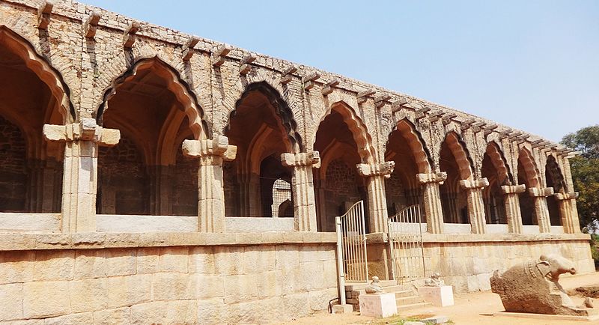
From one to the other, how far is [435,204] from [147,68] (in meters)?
8.25

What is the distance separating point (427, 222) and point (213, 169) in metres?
6.73

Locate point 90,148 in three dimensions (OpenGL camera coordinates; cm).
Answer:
(-334, 22, -790)

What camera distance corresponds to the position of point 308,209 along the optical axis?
412 inches

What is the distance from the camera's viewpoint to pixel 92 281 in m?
7.22

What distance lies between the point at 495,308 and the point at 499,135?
8.40 m

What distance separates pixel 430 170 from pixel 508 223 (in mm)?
4165

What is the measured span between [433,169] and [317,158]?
14.7 feet

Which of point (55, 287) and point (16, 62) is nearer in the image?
point (55, 287)

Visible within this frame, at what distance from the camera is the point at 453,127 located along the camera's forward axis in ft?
48.3

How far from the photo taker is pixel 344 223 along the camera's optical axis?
35.2 ft

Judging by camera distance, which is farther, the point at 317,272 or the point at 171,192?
the point at 171,192

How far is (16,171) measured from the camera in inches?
438

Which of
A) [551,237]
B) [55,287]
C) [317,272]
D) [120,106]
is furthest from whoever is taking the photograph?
[551,237]

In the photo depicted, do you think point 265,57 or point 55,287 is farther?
point 265,57

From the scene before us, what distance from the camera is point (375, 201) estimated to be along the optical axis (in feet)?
39.5

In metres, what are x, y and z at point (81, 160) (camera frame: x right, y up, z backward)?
(-3.42, 0.03, -7.75)

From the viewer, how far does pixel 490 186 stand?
76.8 ft

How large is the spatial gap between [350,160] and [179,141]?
667 cm

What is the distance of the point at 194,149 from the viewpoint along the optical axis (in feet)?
30.0

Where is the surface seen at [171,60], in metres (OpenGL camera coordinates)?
(-2.41, 1.92, -9.25)

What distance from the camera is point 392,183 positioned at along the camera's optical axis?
64.5 ft

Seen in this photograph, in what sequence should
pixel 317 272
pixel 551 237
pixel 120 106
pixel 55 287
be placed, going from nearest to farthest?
pixel 55 287, pixel 317 272, pixel 120 106, pixel 551 237
